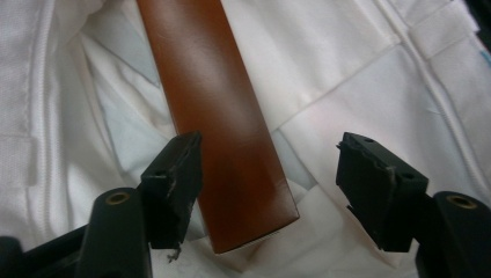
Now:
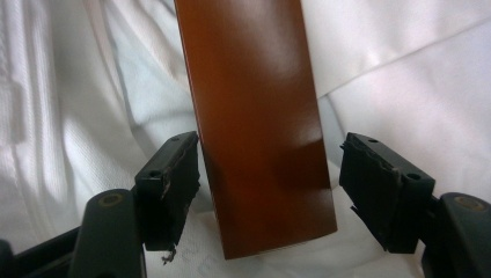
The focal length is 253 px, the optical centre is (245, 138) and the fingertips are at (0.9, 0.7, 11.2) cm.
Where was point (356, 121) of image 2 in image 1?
[305, 146]
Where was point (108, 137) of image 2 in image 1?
[102, 179]
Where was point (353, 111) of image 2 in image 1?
[301, 139]
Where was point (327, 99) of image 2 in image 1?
[278, 132]
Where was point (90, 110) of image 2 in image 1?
[87, 159]
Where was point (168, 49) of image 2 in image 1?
[148, 107]
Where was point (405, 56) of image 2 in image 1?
[328, 93]
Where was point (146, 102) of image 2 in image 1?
[131, 151]
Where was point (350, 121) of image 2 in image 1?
[300, 146]
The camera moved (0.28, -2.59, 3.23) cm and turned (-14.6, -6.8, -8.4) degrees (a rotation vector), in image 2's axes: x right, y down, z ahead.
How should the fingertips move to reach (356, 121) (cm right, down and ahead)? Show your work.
Match in image 1: (305, 146)
Lens distortion: small
With the camera's turn undone = (305, 146) rotated by (14.6, 6.8, 8.4) degrees = (342, 91)
Parallax in y = 91 − 121 = -30 px
Pixels from centre = 91 − 138 = -47 px
Depth = (focal length × move down − pixels from centre × move ahead) / parallax = (253 × (-2.59) − (-47) × 3.23) / (-30) = (-655.27 − (-151.81)) / (-30) = -503.46 / (-30) = 16.8 cm
Right of the camera = (x − centre x) × depth / focal length = (356 − 245) × 16.8 / 253 = 7.4 cm
Down from the camera = (y − centre y) × depth / focal length = (121 − 138) × 16.8 / 253 = -1.1 cm
Offset = (right, down, depth) − fingertips = (7.4, -1.1, 16.8) − (0.9, 0.7, 11.2) = (6.5, -1.8, 5.6) cm
Would closing now pinch that exact spot? no
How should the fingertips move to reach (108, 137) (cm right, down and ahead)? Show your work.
Match in image 1: (102, 179)
Lens distortion: small
With the camera's turn undone = (102, 179) rotated by (14.6, 6.8, 8.4) degrees = (140, 96)
Parallax in y = 96 − 137 = -41 px
Pixels from centre = 96 − 138 = -42 px
Depth = (focal length × move down − pixels from centre × move ahead) / parallax = (253 × (-2.59) − (-42) × 3.23) / (-41) = (-655.27 − (-135.66)) / (-41) = -519.61 / (-41) = 12.7 cm
Right of the camera = (x − centre x) × depth / focal length = (108 − 245) × 12.7 / 253 = -6.9 cm
Down from the camera = (y − centre y) × depth / focal length = (137 − 138) × 12.7 / 253 = -0.1 cm
Offset = (right, down, depth) − fingertips = (-6.9, -0.1, 12.7) − (0.9, 0.7, 11.2) = (-7.8, -0.8, 1.5) cm
Would closing now pinch that exact spot? no
